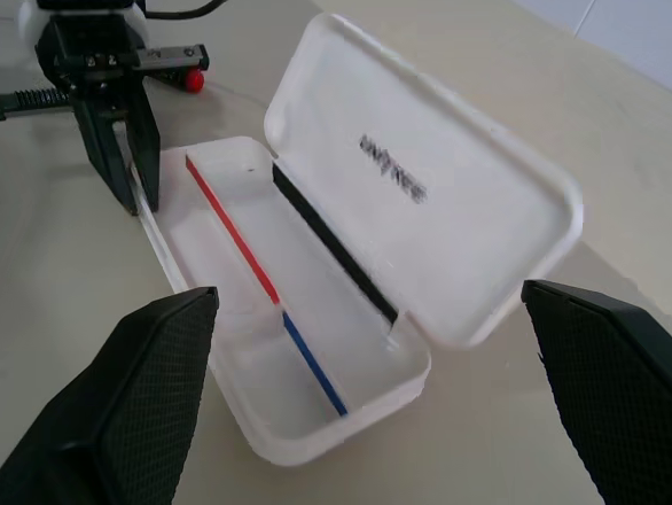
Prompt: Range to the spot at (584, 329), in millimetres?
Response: ~78 mm.

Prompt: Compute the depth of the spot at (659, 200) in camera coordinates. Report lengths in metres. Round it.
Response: ~0.40 m.

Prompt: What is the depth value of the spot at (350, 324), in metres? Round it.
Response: ~0.24 m.

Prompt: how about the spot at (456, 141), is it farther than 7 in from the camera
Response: Yes.

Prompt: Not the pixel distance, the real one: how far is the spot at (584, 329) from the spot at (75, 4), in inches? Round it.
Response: ~11 in.

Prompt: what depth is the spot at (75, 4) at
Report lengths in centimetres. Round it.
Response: ~23 cm.

